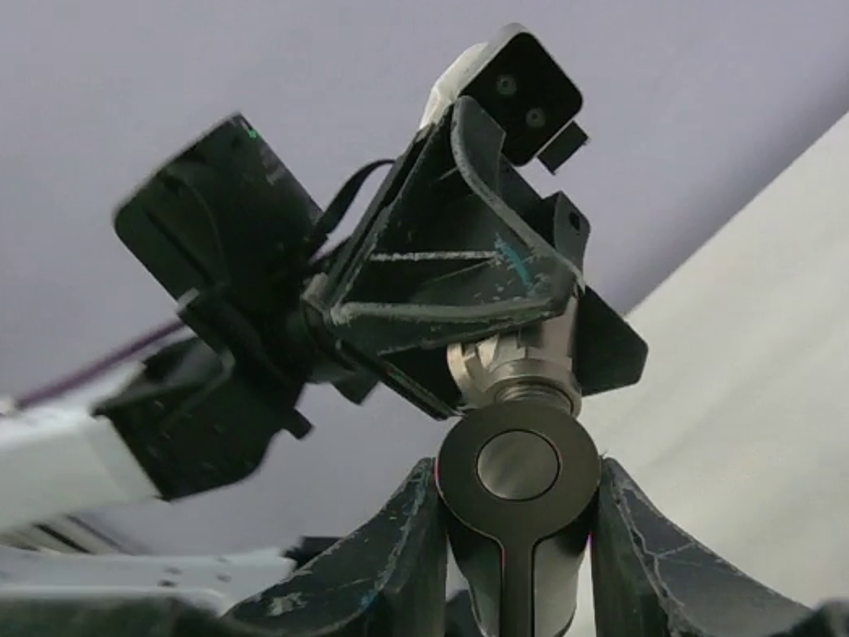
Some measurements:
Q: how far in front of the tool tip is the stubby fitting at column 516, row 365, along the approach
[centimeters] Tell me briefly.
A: 3.4 centimetres or so.
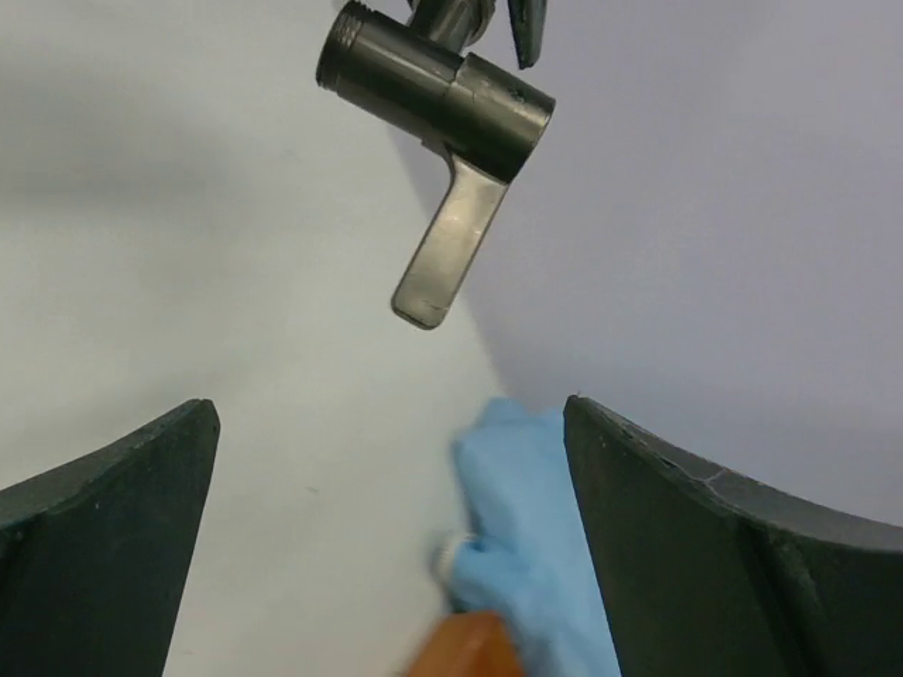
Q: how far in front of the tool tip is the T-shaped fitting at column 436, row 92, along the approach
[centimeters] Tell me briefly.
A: 7.5 centimetres or so.
